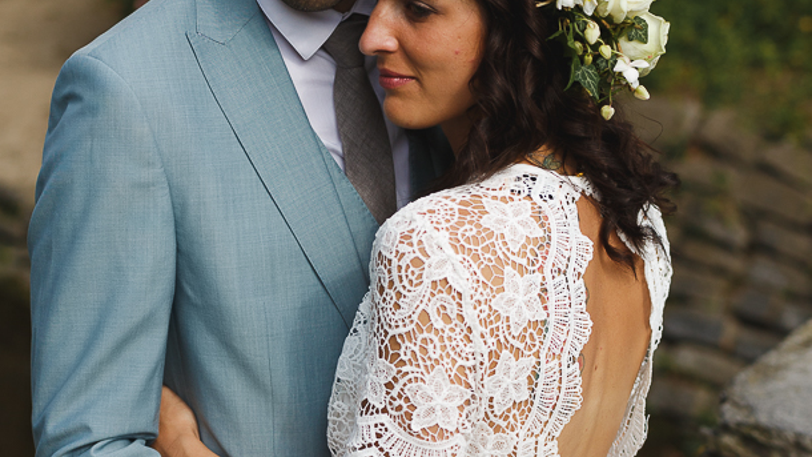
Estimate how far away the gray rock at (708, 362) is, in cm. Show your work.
Edge pixels: (661, 349), (735, 375)
Real span ≈ 35.6 cm
Span in pixels = √((735 - 661)² + (375 - 349)²) = 78 px
Focal length ≈ 1180 px
Depth = focal length · real span / span in pixels = 1180 · 35.6 / 78 = 538.6 cm
